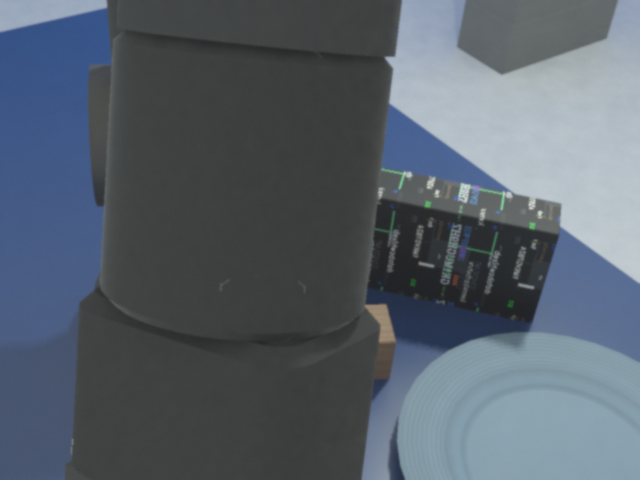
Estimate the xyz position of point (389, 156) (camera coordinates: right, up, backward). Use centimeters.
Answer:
(6.9, 8.2, -92.2)

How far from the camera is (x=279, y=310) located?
0.723 ft

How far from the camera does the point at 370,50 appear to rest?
219 mm

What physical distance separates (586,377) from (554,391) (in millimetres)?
28

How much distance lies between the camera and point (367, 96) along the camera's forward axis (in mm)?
221

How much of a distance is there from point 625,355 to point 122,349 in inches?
22.67

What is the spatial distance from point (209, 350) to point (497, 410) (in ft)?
1.59

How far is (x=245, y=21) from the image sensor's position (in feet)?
0.67

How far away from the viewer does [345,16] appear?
210mm

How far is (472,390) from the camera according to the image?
0.68m

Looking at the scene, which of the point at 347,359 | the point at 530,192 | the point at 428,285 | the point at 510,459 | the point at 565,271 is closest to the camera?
the point at 347,359

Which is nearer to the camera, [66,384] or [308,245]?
[308,245]

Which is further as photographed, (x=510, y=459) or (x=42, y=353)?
(x=42, y=353)

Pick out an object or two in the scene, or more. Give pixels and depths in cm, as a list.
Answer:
- box (462, 244): 71.9 cm

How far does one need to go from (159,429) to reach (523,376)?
0.50 m

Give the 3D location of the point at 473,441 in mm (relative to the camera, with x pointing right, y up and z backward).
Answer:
(107, -140, -650)

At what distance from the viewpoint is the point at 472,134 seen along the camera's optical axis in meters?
2.65

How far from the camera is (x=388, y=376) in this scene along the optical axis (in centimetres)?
69.1
